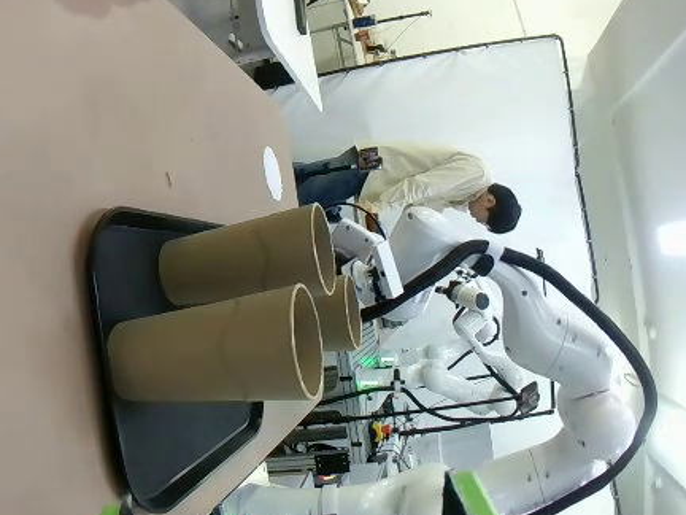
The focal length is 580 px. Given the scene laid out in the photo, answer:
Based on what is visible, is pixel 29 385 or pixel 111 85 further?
pixel 111 85

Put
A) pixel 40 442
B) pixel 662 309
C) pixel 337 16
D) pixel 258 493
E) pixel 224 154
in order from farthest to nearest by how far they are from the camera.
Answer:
pixel 337 16 > pixel 662 309 > pixel 258 493 > pixel 224 154 > pixel 40 442

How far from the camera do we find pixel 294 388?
1.258ft

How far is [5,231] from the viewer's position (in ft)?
1.063

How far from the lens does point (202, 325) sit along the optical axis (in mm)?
395

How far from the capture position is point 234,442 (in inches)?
24.64

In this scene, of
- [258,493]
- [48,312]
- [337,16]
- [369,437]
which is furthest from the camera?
[337,16]

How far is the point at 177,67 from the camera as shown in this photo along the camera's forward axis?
2.140 feet

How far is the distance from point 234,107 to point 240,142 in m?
0.057

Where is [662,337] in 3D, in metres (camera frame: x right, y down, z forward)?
(2.029, 0.479, 3.241)

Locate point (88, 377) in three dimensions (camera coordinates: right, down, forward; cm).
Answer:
(-18.9, 8.9, 39.3)

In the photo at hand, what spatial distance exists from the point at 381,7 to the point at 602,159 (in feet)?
6.219

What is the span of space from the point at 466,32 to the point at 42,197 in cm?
392.2

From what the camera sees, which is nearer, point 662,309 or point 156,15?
point 156,15

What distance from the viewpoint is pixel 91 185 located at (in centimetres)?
43.7

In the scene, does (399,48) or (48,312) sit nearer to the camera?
(48,312)

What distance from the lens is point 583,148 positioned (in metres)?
3.811

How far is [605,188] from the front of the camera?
12.496 feet

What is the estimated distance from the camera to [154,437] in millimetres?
468

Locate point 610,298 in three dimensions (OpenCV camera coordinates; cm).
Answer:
(192.2, 27.1, 383.3)

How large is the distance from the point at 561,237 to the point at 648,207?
637 millimetres

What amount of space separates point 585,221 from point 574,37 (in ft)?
4.379

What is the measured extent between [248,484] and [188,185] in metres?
0.619
